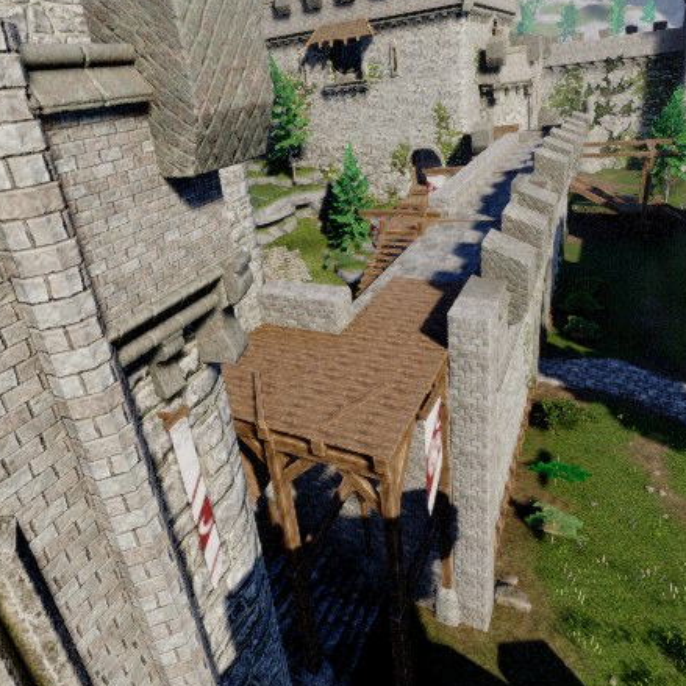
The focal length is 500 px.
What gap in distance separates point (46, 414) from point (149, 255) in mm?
1829

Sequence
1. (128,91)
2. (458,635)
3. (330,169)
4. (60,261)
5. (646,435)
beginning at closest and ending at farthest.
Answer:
1. (60,261)
2. (128,91)
3. (458,635)
4. (646,435)
5. (330,169)

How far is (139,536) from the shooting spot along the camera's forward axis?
557 centimetres

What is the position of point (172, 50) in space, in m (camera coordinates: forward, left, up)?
(4.24, 1.58, 2.70)

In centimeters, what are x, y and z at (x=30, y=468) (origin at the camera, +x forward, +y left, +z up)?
(477, 297, -116)

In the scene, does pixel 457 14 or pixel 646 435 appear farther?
pixel 457 14

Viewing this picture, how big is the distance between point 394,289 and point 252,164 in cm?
3462

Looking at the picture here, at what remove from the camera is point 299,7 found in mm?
38676

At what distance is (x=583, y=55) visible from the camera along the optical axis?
198 feet

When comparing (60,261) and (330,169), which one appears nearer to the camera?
(60,261)

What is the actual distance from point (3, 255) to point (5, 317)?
1.96 feet

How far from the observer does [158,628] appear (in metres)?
6.24

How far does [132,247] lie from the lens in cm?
484

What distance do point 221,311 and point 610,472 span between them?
21072 mm

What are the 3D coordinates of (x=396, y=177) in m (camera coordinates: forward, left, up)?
(42.74, -4.60, 14.72)

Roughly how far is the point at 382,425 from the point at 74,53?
26.8 feet

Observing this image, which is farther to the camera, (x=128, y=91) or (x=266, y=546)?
(x=266, y=546)

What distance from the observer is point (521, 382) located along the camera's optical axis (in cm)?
2295

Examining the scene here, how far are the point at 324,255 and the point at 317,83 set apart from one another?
16586mm

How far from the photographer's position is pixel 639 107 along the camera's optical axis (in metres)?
61.3

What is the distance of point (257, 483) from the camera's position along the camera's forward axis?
1402 centimetres

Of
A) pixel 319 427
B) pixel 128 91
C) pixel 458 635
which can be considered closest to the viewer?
pixel 128 91

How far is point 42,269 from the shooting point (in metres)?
4.04
